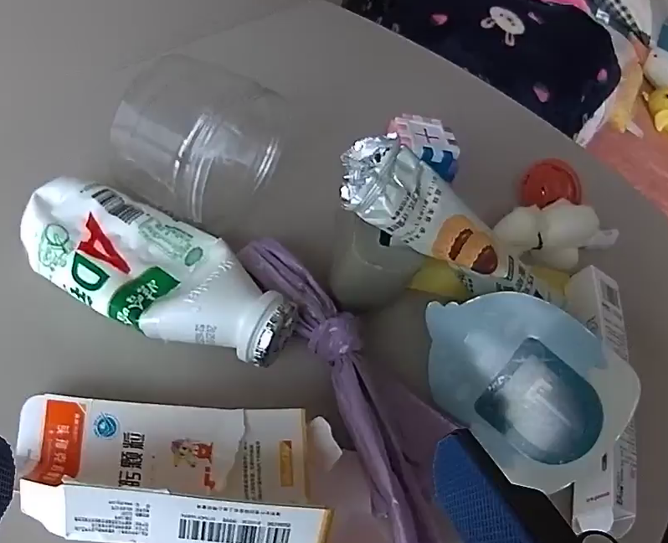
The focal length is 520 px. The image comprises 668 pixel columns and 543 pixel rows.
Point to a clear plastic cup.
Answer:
(201, 141)

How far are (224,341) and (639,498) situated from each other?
0.25 metres

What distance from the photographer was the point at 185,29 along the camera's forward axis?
1.316 feet

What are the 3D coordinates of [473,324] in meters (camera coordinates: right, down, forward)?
(0.064, 0.023, 0.227)

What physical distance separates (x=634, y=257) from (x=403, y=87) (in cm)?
23.8

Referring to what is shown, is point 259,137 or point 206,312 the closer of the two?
point 206,312

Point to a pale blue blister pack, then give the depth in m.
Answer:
(527, 392), 0.218 m

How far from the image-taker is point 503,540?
78mm

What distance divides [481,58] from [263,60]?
0.937 feet

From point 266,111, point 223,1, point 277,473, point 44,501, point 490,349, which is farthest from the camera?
point 223,1

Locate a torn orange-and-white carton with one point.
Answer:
[176, 476]

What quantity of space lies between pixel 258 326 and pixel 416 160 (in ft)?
0.32

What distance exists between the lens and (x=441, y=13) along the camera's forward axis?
56.6cm

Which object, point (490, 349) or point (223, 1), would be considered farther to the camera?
point (223, 1)

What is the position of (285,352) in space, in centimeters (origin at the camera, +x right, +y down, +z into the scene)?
(-2.3, 3.9, 24.5)

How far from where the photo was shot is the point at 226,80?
0.24m

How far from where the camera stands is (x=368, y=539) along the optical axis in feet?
0.65

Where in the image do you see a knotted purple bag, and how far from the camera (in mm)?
(351, 392), 212 mm

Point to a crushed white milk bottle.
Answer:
[134,275]

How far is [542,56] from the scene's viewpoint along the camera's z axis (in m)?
0.53

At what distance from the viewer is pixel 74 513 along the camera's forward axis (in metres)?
0.14

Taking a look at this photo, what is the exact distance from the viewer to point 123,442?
0.19 metres
